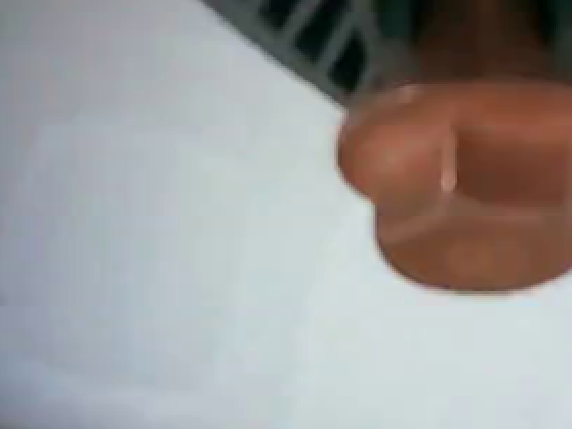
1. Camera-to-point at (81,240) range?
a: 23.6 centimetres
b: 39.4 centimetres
a
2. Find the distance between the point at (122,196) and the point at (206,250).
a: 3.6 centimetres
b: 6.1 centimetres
a
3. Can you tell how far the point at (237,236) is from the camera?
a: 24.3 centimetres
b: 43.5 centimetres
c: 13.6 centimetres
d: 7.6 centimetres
a
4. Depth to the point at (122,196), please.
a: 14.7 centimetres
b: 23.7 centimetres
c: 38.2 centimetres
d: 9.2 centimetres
b
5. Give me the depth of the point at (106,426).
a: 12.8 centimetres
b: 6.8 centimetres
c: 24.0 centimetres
c
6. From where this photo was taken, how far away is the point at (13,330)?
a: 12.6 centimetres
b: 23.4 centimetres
b
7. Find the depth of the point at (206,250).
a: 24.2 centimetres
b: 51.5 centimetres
a
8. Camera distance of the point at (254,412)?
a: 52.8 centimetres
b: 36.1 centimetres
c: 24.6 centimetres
c
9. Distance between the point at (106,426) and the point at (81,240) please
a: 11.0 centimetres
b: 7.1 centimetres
b
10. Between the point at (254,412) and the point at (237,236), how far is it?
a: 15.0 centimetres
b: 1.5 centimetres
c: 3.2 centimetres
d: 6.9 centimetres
d
